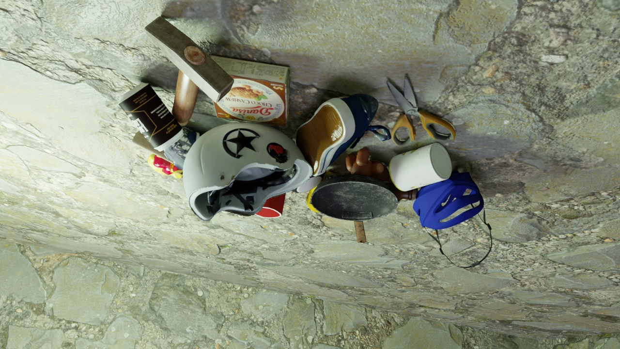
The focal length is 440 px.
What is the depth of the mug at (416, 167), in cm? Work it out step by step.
Edge pixels: (390, 177), (450, 158)
Real size: about 13.5 cm
Apparent size = sqrt((450 - 390)^2 + (177 - 158)^2) = 63 px
Distance from the camera = focal length * real size / apparent size = 440 * 13.5 / 63 = 94.3 cm
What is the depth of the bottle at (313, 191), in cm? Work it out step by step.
Edge pixels: (328, 171), (312, 211)
Real size: about 11.1 cm
Apparent size = sqrt((328 - 312)^2 + (211 - 171)^2) = 43 px
Distance from the camera = focal length * real size / apparent size = 440 * 11.1 / 43 = 113.6 cm
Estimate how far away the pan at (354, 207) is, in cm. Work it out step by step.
Edge pixels: (306, 199), (398, 203)
Real size: about 22.9 cm
Apparent size = sqrt((398 - 306)^2 + (203 - 199)^2) = 92 px
Distance from the camera = focal length * real size / apparent size = 440 * 22.9 / 92 = 109.5 cm
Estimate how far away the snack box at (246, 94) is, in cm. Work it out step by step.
Edge pixels: (214, 102), (288, 102)
Real size: about 14.0 cm
Apparent size = 288 - 214 = 74 px
Distance from the camera = focal length * real size / apparent size = 440 * 14.0 / 74 = 83.2 cm
